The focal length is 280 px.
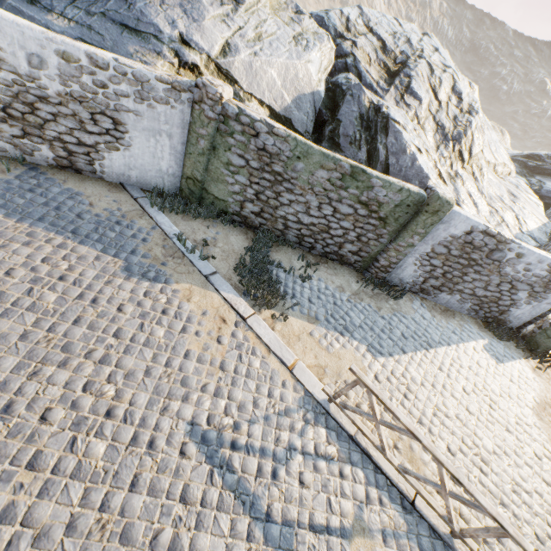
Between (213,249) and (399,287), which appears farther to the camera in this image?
(399,287)

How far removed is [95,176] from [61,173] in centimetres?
74

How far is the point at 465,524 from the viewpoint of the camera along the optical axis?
5.05 meters

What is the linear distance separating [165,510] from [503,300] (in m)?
11.0

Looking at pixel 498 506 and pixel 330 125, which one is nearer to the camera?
pixel 498 506

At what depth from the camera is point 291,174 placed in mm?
7266

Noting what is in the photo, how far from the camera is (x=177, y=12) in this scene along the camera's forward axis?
705 centimetres

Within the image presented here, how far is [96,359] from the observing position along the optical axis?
462cm

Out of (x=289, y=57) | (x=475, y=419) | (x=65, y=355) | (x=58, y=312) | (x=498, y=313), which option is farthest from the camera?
(x=498, y=313)

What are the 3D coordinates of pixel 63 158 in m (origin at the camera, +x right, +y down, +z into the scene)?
(-5.44, -2.99, 7.07)

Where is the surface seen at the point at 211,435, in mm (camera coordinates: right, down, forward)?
(-1049, 2613, 4508)

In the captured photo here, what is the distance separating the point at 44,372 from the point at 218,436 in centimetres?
287

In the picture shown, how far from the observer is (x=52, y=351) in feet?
14.6

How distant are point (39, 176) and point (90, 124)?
6.11 ft

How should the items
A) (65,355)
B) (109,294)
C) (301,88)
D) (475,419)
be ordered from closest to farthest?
(65,355) < (109,294) < (475,419) < (301,88)

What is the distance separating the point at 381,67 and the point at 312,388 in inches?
562

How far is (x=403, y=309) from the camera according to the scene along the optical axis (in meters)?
8.73

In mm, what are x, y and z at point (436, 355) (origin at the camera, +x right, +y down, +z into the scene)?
(4614, 2276, 7875)

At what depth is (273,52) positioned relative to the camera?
26.0 ft

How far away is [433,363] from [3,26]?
12129mm

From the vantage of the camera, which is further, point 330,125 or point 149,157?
point 330,125

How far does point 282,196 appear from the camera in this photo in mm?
7723

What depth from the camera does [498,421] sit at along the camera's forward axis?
7047 millimetres
